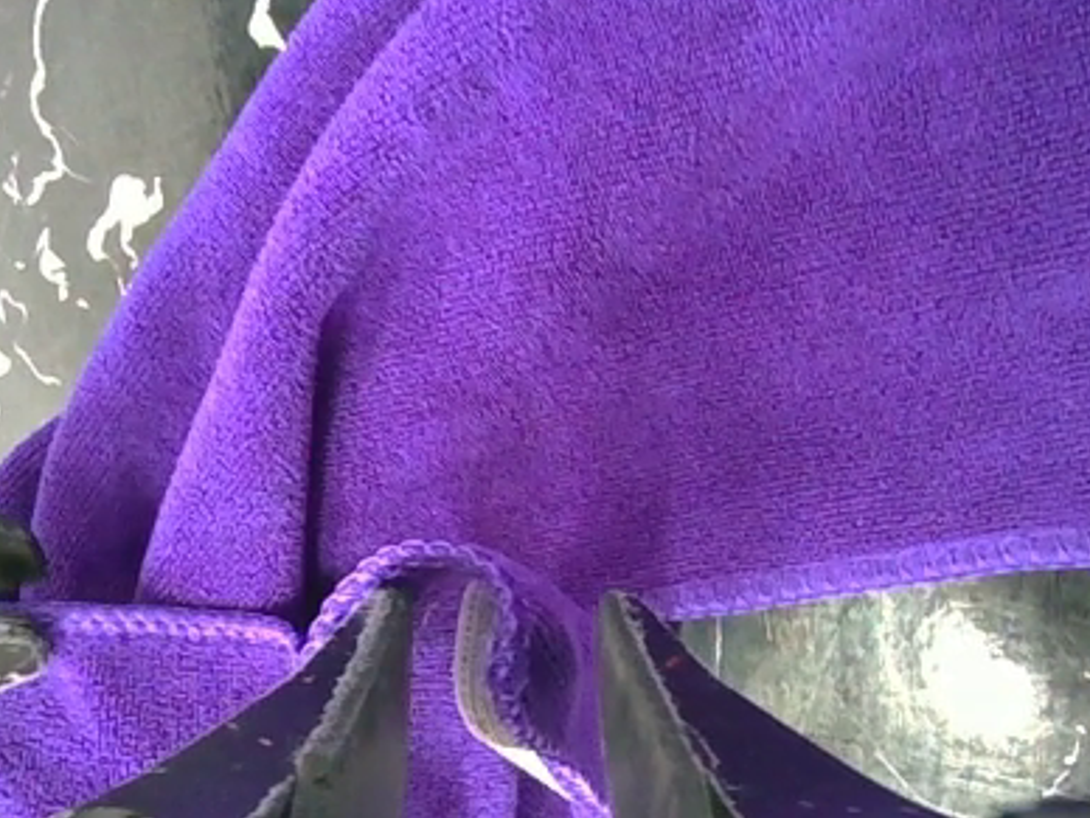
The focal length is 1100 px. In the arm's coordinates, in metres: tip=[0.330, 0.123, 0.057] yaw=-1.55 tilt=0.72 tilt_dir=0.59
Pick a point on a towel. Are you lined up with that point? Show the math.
Towel: pixel (872, 156)
Going straight down, the gripper lands at: (520, 603)
Error right in the image ≈ 0.039 m
Error up in the image ≈ 0.060 m
Image right, in the arm's axes = (cos(yaw), sin(yaw)) = (cos(-1.55), sin(-1.55)) = (0.021, -1.000)
Image up, in the arm's axes = (-sin(yaw), cos(yaw)) = (1.000, 0.021)
Move = error right * image right + error up * image up = 0.039 * (0.021, -1.000) + 0.060 * (1.000, 0.021) = (0.061, -0.038) m
Goal = tip + move = (0.330, 0.123) + (0.061, -0.038) = (0.391, 0.085) m
Distance to move = sqrt(0.061^2 + (-0.038)^2) = 0.072 m
Lined up (within 0.02 m)? 0.072 >= 0.02, so no
